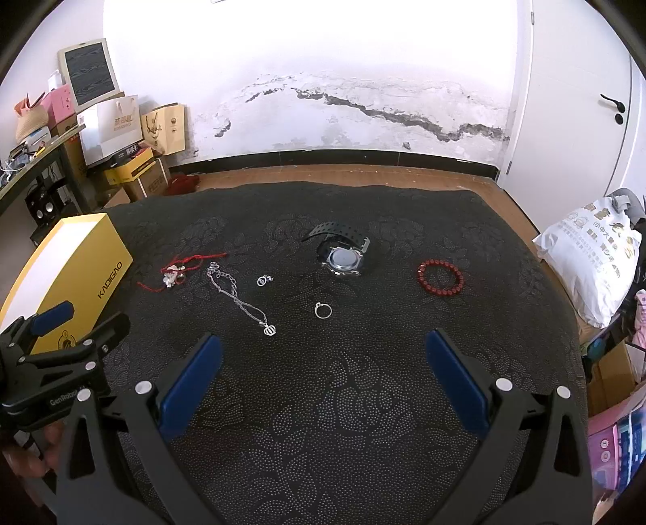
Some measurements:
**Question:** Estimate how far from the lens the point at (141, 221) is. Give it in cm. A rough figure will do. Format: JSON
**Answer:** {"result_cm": 43}

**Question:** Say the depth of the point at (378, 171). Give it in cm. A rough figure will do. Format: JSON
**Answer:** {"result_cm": 149}

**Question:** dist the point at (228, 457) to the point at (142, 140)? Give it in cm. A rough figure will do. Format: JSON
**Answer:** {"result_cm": 186}

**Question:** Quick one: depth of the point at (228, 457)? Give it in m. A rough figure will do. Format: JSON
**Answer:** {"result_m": 0.16}

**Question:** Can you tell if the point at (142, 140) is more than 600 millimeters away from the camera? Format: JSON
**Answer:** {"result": true}

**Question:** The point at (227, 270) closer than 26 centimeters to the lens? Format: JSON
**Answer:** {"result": false}

